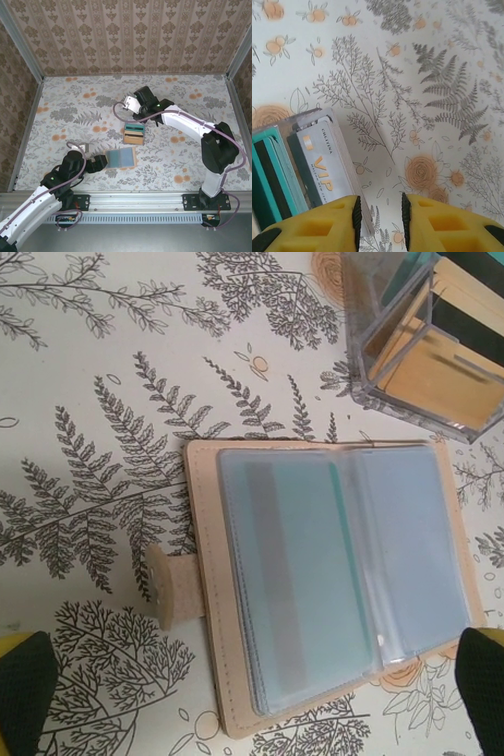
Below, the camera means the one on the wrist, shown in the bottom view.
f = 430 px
Measure longest side of the teal credit card seen at (298, 559).
A. 19 cm
B. 5 cm
C. 9 cm
C
